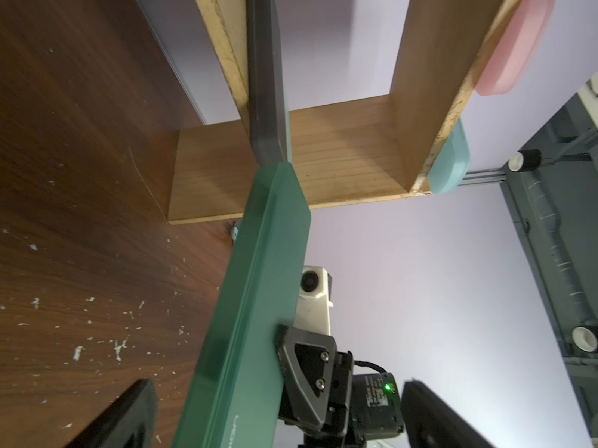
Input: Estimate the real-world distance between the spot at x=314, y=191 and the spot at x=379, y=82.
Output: Around 35.0 cm.
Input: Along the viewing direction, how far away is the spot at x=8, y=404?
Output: Around 18.9 cm.
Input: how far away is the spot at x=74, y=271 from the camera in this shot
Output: Around 26.2 cm.
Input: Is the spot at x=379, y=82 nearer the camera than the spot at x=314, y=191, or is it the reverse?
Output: The spot at x=314, y=191.
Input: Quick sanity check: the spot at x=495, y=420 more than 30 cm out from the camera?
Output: Yes.
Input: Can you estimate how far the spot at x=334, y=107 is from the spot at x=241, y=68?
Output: Around 29.4 cm.
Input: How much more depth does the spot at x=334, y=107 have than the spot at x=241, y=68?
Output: Around 26.0 cm.
